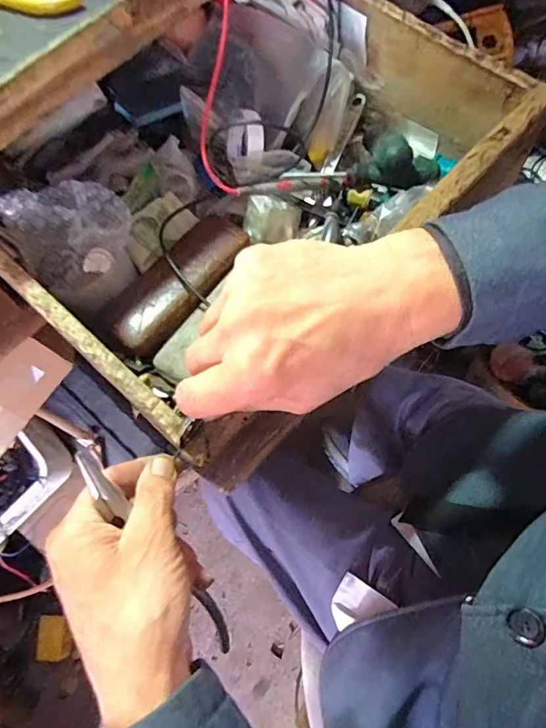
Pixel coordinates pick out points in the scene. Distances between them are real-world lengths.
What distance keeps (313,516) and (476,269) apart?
310 mm

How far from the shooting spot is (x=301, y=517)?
477 millimetres

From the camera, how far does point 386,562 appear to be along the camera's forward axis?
0.432m

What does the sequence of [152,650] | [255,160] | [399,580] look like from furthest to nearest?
[255,160], [399,580], [152,650]

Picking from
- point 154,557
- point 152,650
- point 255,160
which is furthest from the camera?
point 255,160

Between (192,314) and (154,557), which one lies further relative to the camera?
(192,314)

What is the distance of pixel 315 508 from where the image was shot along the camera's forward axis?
494mm

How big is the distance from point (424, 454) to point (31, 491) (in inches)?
23.42

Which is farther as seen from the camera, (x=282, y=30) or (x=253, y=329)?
(x=282, y=30)

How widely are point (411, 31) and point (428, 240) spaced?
11.10 inches

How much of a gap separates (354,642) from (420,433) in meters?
0.222

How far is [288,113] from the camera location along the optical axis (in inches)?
18.39

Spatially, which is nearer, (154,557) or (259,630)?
(154,557)

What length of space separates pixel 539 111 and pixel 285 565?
0.447 metres

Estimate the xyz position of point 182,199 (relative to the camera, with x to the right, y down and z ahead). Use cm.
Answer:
(-8.7, -15.5, 49.0)

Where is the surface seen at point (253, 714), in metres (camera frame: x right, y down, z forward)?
(-0.036, 0.647, 0.843)

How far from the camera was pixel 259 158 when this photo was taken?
46.1 cm

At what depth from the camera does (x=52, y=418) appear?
2.415 ft

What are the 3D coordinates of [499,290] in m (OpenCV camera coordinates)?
(0.116, -0.036, 0.255)

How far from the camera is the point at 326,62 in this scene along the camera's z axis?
17.79 inches

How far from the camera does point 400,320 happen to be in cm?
24.9

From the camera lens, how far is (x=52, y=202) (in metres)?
0.396

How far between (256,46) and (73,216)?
9.92 inches
